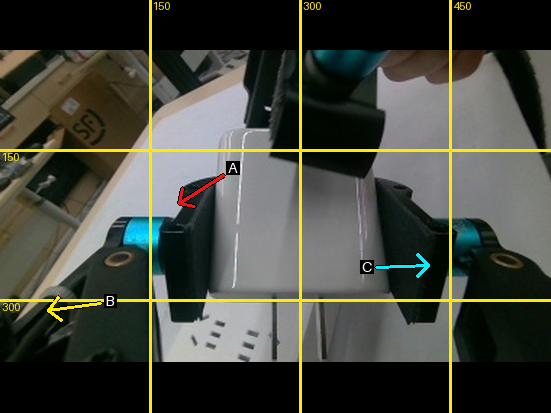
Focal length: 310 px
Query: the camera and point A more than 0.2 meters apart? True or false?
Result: true
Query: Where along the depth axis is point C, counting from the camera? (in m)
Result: Along the camera's viewing axis, point C is 0.073 meters out.
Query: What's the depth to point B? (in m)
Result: From where the picture was taken, point B is about 0.063 meters away.
